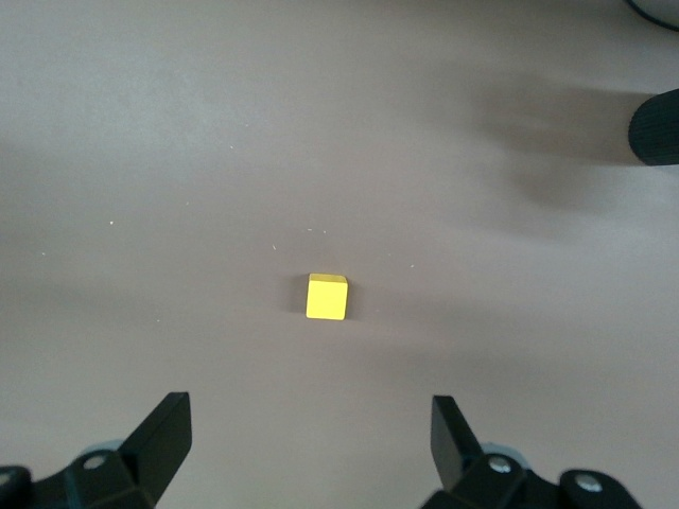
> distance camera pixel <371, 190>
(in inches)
22.0 in
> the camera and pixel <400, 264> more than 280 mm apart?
yes
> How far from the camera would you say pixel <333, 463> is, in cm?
62.4 cm
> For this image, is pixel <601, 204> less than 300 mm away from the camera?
no
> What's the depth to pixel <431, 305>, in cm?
58.9 cm
